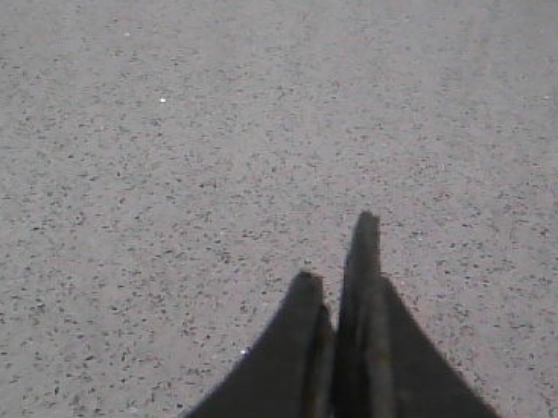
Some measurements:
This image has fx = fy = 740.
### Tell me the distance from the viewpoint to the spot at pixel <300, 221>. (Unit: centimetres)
40.8 cm

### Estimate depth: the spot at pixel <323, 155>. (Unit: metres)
0.459 m

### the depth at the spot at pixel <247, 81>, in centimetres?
53.2 cm

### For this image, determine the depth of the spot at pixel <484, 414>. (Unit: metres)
0.080 m

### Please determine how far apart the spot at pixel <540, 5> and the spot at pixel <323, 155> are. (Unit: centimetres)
36.7 cm

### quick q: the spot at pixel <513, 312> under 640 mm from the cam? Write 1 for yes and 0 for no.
1

